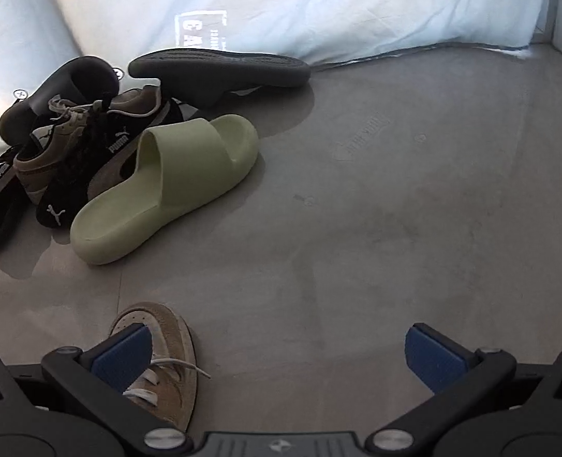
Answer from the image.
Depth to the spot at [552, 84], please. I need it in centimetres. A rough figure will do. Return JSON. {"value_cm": 50}
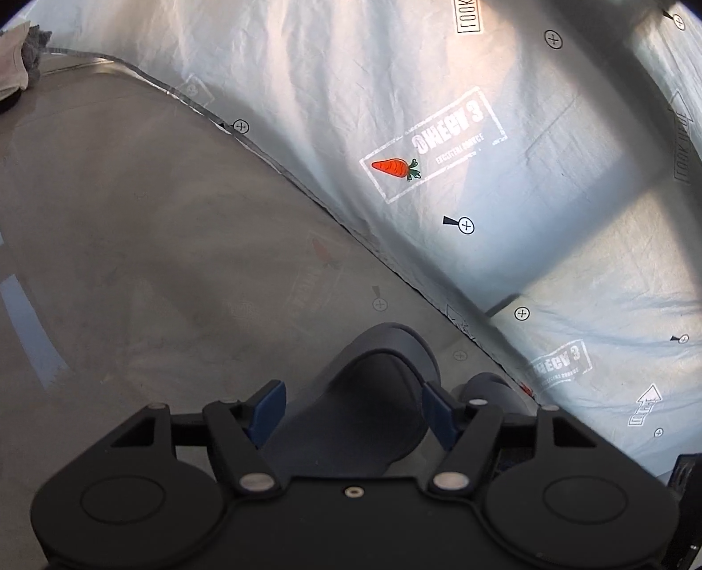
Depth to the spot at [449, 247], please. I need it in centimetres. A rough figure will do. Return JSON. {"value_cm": 52}
